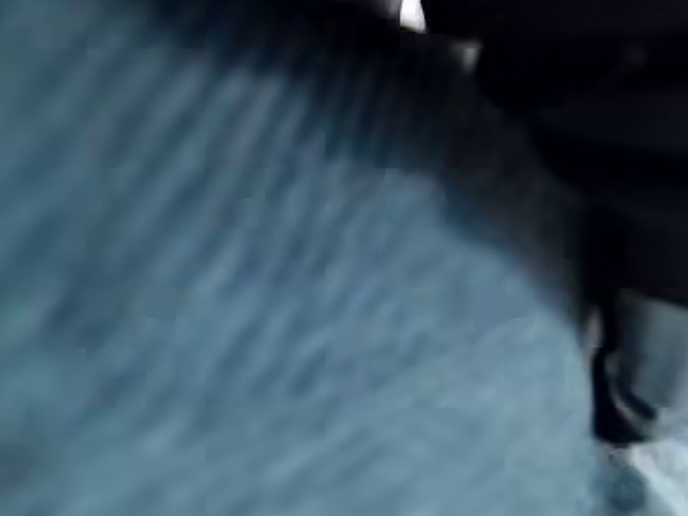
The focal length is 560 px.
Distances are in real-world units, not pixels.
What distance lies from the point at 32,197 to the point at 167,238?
2.7cm

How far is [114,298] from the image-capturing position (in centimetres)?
11.2

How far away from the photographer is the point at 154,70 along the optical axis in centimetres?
8.1

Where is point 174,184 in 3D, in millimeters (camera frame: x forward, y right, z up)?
(126, -38, 16)

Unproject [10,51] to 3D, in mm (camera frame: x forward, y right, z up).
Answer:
(112, -65, 40)

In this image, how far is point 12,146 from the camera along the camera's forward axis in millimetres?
106

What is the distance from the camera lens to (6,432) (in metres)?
0.097

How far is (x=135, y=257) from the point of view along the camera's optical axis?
107 mm

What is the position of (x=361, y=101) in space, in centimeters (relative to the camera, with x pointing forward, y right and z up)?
(9.9, 0.3, 2.7)

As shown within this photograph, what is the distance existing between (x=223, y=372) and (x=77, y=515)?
0.038 m

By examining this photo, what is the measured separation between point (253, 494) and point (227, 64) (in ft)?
0.290

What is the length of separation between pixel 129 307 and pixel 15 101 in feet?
0.148

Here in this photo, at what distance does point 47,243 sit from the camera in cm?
10.3

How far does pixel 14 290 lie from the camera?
0.101m

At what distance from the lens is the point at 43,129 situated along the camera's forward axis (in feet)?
0.365

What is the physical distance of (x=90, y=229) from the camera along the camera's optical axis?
10.9 centimetres

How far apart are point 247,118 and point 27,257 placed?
0.175 ft

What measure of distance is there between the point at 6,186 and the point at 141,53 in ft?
0.149
